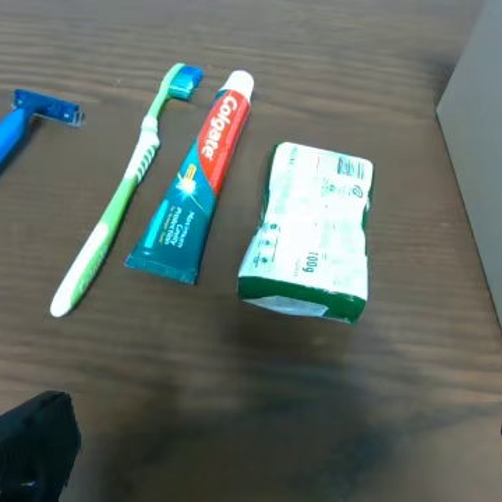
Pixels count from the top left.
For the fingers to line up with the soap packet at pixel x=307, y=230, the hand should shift 14 mm to the right.
